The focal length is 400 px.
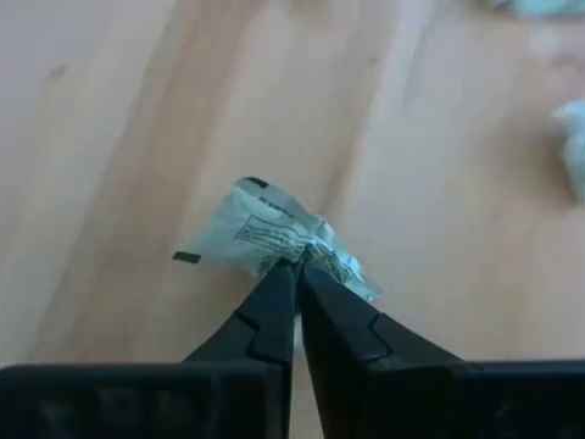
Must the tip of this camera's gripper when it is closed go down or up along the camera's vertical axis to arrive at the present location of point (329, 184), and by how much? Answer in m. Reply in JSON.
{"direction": "up", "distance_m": 0.029}

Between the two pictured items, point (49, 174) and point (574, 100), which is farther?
point (574, 100)

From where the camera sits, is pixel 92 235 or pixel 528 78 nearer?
pixel 92 235

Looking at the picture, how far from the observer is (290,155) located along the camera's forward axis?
0.394 feet

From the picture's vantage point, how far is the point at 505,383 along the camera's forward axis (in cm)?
3.6

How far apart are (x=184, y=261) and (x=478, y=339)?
85mm

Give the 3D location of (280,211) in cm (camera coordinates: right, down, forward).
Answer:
(-0.3, -0.2, 10.9)

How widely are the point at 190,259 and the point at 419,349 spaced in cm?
6.8

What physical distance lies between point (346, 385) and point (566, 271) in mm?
92

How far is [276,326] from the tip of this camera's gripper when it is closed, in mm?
40

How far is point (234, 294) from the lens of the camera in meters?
0.108

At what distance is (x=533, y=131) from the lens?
131 millimetres

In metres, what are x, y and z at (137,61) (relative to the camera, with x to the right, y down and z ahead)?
(-0.049, -0.050, 0.122)

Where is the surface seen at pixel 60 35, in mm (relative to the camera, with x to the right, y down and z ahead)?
(-74, -59, 121)

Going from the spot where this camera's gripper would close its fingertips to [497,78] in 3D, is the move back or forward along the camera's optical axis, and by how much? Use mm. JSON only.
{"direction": "forward", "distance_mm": 25}

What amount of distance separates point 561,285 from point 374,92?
0.262 ft

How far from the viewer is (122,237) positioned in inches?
4.26

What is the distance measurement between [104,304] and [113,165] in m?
0.040

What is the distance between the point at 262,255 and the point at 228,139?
3.8cm

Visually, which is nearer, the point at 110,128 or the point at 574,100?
the point at 110,128

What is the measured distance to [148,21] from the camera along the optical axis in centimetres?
12.6

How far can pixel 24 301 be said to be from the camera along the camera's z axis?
10.1 cm

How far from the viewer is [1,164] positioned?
4.30 inches

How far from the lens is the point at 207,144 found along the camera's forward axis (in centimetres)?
11.8

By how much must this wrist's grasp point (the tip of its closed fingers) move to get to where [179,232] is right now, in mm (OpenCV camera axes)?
(-35, -15, 1)
